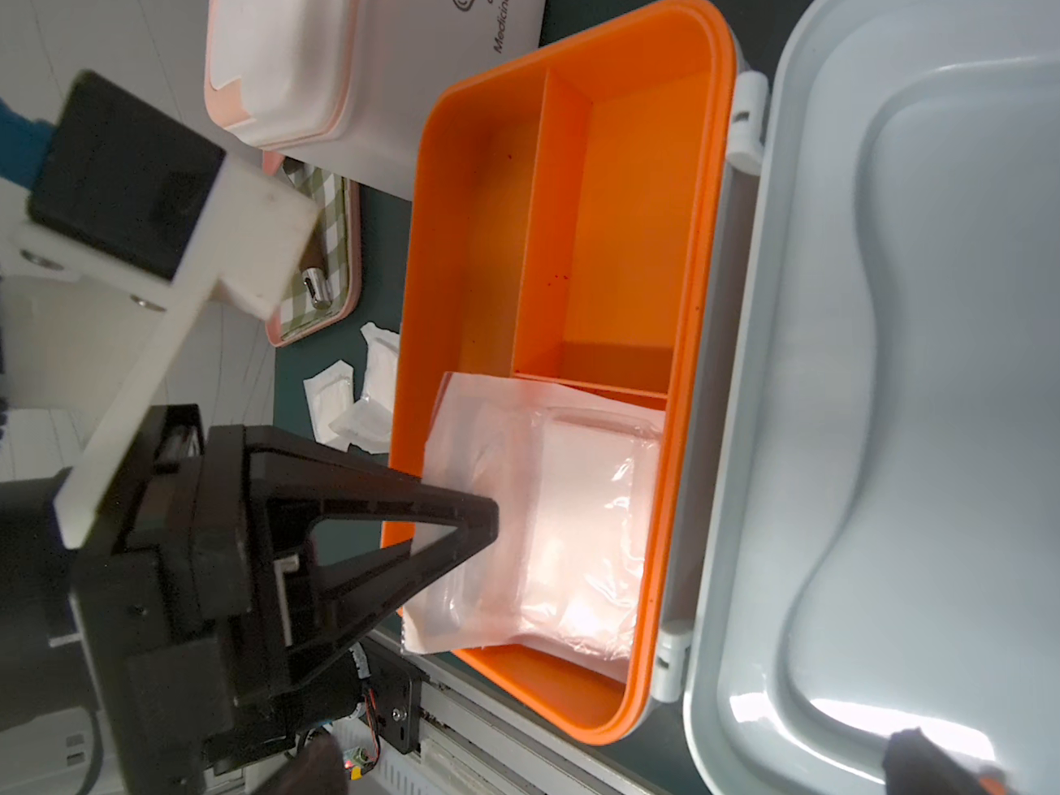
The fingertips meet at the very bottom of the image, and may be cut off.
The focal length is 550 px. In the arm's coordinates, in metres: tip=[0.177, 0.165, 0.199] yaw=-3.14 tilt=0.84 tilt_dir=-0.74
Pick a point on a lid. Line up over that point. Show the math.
Lid: at (1043, 517)
Spot straight below the gripper: (808, 652)
Error right in the image ≈ 0.058 m
Error up in the image ≈ 0.040 m
Image right, in the arm's axes = (cos(yaw), sin(yaw)) = (cos(-3.14), sin(-3.14)) = (-1.000, -0.002)
Image up, in the arm's axes = (-sin(yaw), cos(yaw)) = (0.002, -1.000)
Move = error right · image right + error up · image up = 0.058 · (-1.000, -0.002) + 0.040 · (0.002, -1.000) = (-0.058, -0.040) m
Target = tip + move = (0.177, 0.165) + (-0.058, -0.040) = (0.119, 0.125) m
Distance to move = √((-0.058)² + (-0.040)²) = 0.070 m
Lined up before the move (within 0.02 m)? 0.070 ≥ 0.02, so no
